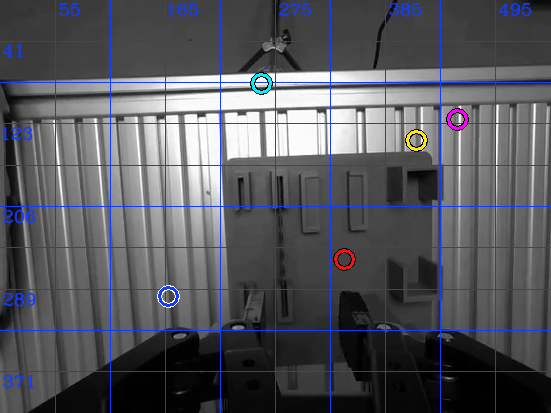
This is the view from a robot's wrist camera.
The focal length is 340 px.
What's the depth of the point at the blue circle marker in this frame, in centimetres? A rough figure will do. 34 centimetres
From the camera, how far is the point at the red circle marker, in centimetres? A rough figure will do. 34 centimetres
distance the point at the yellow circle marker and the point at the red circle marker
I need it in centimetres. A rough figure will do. 14 centimetres
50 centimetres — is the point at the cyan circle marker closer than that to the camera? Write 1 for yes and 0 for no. 1
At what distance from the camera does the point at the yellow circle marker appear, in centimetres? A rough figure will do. 34 centimetres
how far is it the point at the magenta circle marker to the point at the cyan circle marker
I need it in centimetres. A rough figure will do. 20 centimetres
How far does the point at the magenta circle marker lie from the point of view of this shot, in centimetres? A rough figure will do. 34 centimetres
